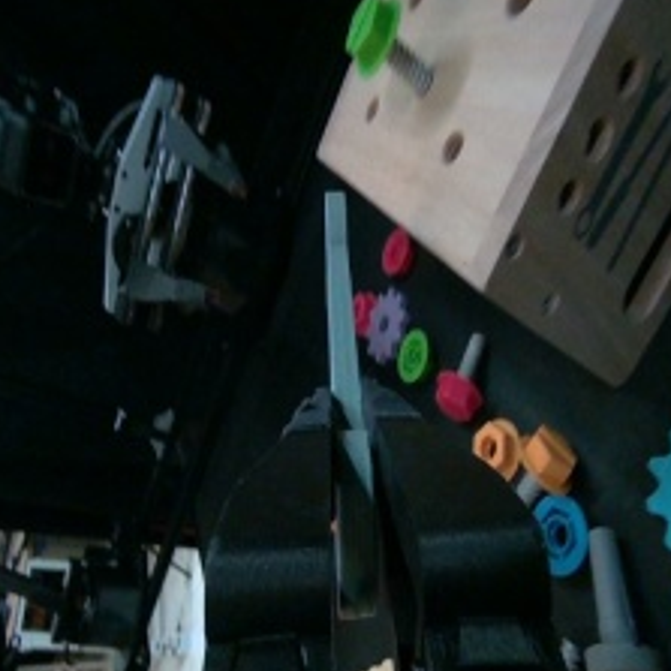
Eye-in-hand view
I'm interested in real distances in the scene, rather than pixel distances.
direct distance pixel (618,233)–pixel (630,666): 15 centimeters.
pixel (630,666) distance from lens: 21 centimeters.
pixel (383,362) distance from viewpoint: 45 centimeters.
pixel (636,254) observed depth: 23 centimeters.
